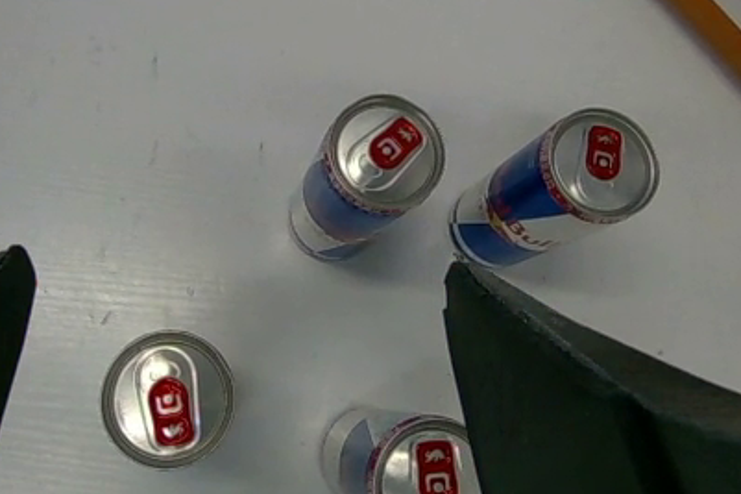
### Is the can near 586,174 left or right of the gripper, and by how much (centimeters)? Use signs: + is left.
-14.5

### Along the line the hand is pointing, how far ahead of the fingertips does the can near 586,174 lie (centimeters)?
12.6

